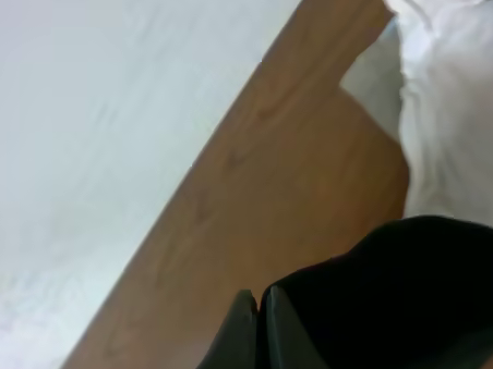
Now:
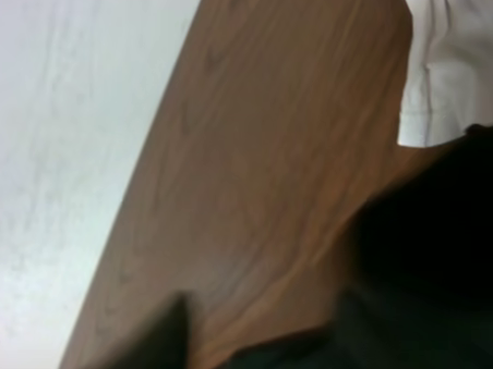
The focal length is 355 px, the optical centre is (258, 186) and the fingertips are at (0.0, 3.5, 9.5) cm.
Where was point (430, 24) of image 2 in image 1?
[425, 178]
